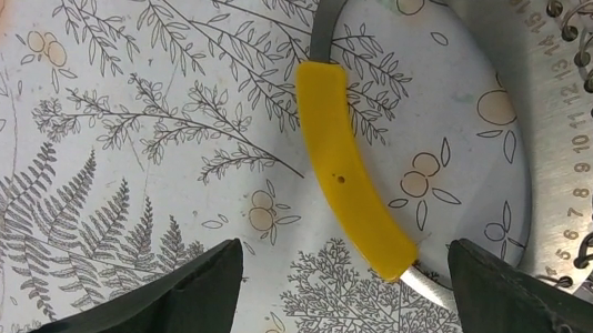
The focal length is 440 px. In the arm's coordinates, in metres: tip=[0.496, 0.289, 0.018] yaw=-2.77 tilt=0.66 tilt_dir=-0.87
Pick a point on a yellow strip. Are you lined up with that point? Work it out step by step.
Yellow strip: at (365, 221)
Where the gripper would land if lowered straight down: (352, 240)
Error right in the picture ≈ 0.004 m
Error up in the picture ≈ 0.008 m
Picture right, in the arm's axes = (cos(yaw), sin(yaw)) = (cos(-2.77), sin(-2.77)) = (-0.932, -0.363)
Picture up, in the arm's axes = (-sin(yaw), cos(yaw)) = (0.363, -0.932)
Move = error right × picture right + error up × picture up = 0.004 × (-0.932, -0.363) + 0.008 × (0.363, -0.932) = (-0.001, -0.009) m
New position = tip + move = (0.496, 0.289) + (-0.001, -0.009) = (0.495, 0.280) m
Length of the move = √((-0.001)² + (-0.009)²) = 0.009 m
Lined up (within 0.02 m)? 0.009 < 0.02, so yes
